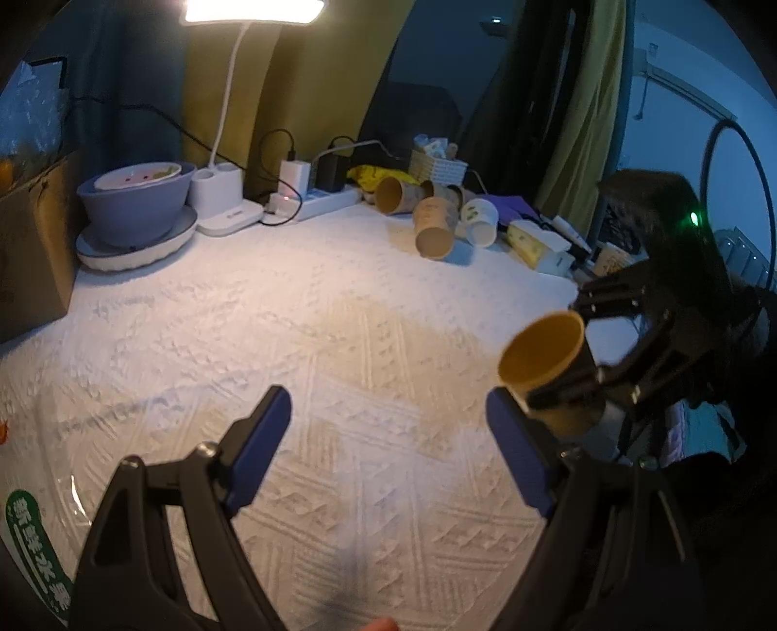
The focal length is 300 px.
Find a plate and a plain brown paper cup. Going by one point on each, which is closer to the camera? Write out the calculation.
Plate: pixel (152, 172), depth ~ 27.0 cm
Plain brown paper cup: pixel (435, 218), depth ~ 39.1 cm
Depths: 27.0 < 39.1
Closer to the camera: plate
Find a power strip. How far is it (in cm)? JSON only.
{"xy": [319, 202], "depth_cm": 44.5}
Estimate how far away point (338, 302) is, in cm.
28.2
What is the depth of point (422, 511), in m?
0.142
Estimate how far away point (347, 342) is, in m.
0.241
